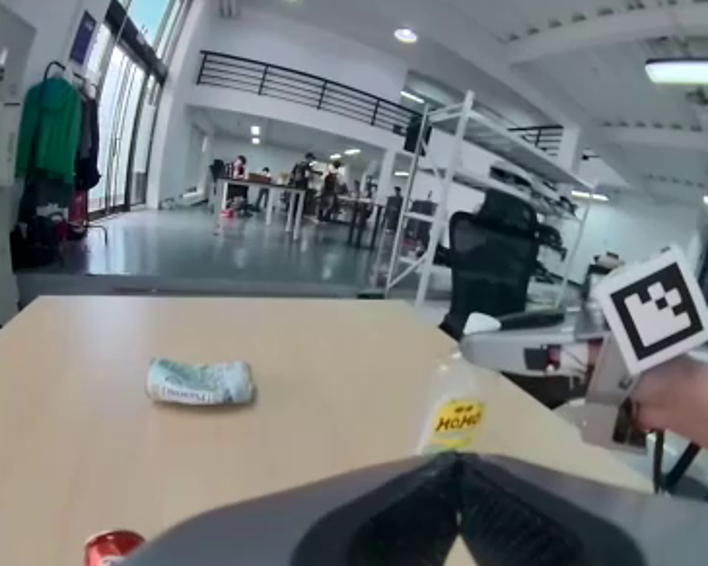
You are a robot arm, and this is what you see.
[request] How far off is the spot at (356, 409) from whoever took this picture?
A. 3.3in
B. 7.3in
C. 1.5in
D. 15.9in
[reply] D. 15.9in
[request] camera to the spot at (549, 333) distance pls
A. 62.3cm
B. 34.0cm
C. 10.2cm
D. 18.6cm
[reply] D. 18.6cm
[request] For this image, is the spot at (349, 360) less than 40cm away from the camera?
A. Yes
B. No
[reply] B. No
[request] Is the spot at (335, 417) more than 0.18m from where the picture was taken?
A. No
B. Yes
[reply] B. Yes
